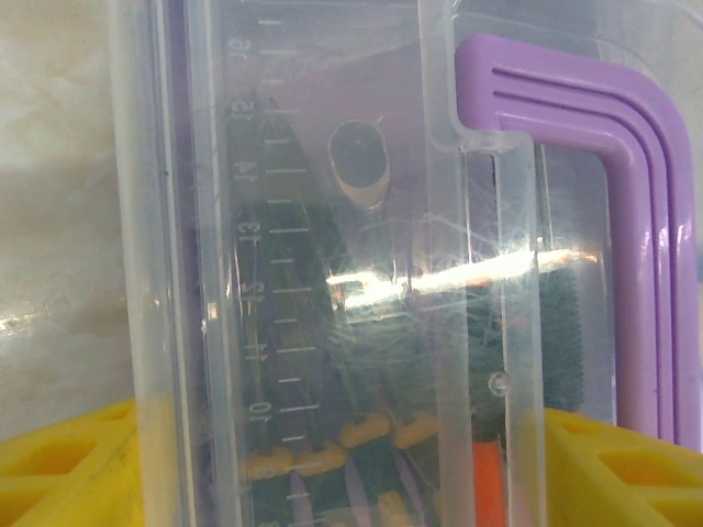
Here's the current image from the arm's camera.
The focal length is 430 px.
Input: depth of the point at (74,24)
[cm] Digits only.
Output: 16
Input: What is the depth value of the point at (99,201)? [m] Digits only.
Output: 0.17
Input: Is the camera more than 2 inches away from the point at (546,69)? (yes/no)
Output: yes
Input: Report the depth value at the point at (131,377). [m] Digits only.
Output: 0.17
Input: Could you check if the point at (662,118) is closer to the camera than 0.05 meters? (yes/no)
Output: no
